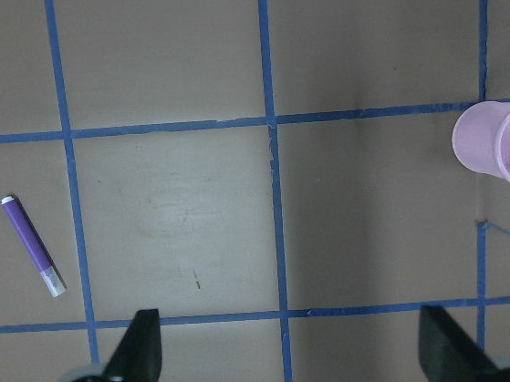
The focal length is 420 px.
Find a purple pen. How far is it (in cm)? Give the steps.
Location: (13, 211)
Edge pixels: (6, 197), (59, 294)
Apparent size = √((59 − 6)² + (294 − 197)²) = 111 px
Actual size ≈ 13.3 cm
Distance = focal length × actual size ÷ apparent size = 420 × 13.3 ÷ 111 = 50.3 cm
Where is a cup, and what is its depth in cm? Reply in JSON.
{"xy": [498, 136], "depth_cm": 39.0}
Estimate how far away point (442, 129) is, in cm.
48.8
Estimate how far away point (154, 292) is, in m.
0.52
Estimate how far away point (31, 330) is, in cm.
53.4
